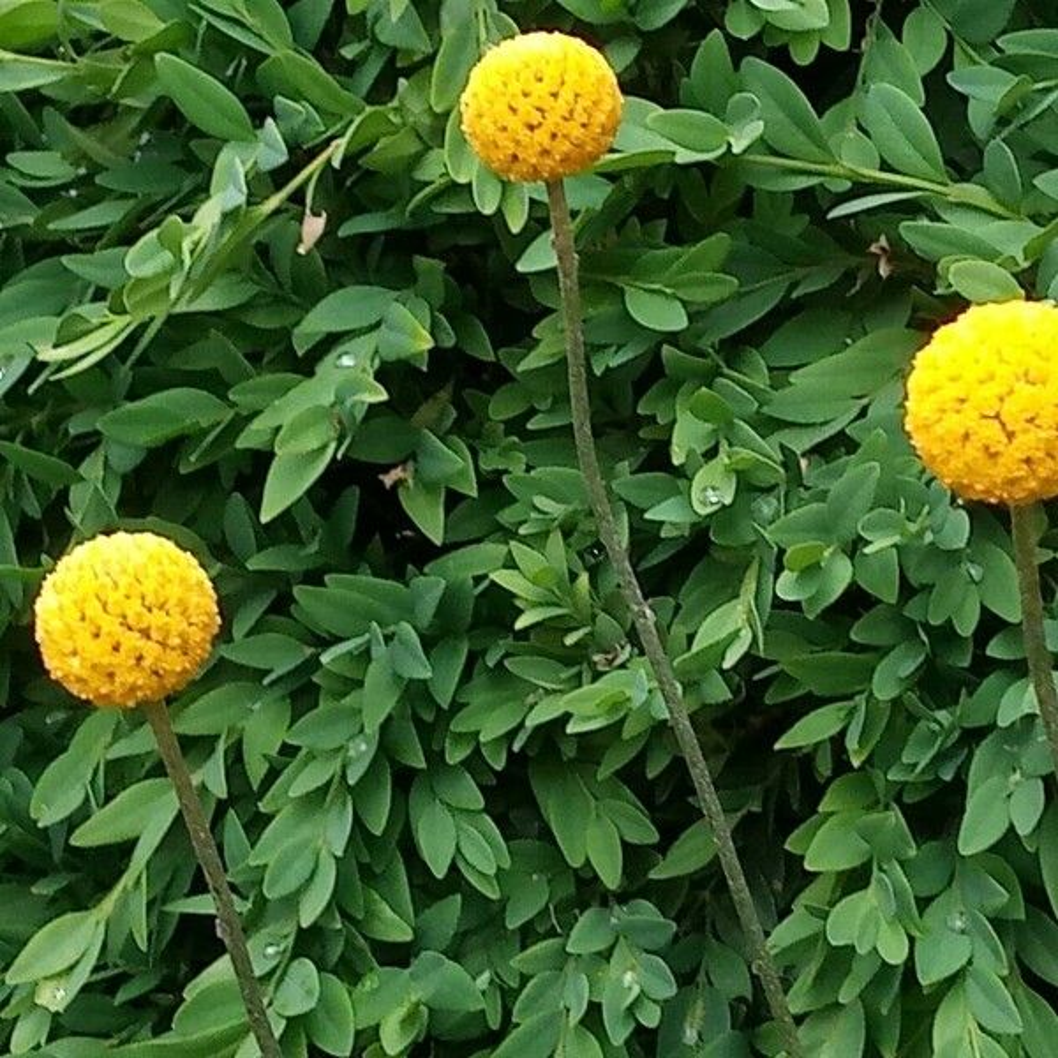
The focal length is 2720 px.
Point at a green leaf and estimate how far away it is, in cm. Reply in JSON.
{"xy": [163, 417], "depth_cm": 55.2}
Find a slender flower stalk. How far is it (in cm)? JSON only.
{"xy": [545, 147], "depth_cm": 42.8}
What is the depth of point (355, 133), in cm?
53.8
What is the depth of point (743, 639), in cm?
51.9
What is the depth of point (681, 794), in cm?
57.6
